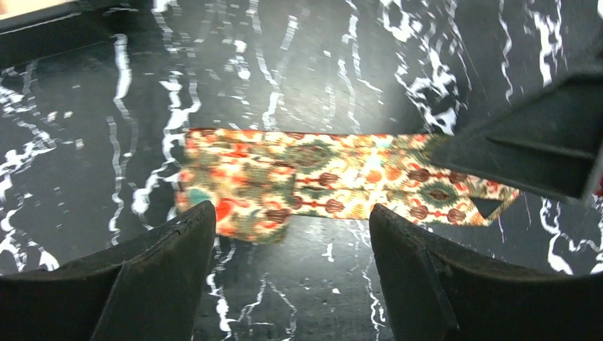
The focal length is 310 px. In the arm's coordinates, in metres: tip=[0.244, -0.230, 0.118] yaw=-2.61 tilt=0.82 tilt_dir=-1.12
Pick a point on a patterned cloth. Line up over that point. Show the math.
Patterned cloth: pixel (271, 175)
Where the gripper would land: (285, 195)
Offset right in the picture: about -0.009 m
Offset up in the picture: about 0.014 m
Picture right, in the arm's axes = (cos(yaw), sin(yaw)) = (cos(-2.61), sin(-2.61)) = (-0.862, -0.507)
Picture up, in the arm's axes = (-sin(yaw), cos(yaw)) = (0.507, -0.862)
Move = offset right * picture right + offset up * picture up = -0.009 * (-0.862, -0.507) + 0.014 * (0.507, -0.862) = (0.015, -0.008) m
Target = tip + move = (0.244, -0.230) + (0.015, -0.008) = (0.259, -0.238) m
Distance to move = sqrt(0.015^2 + (-0.008)^2) = 0.017 m
Lined up before moving (within 0.02 m)? 0.017 < 0.02, so yes
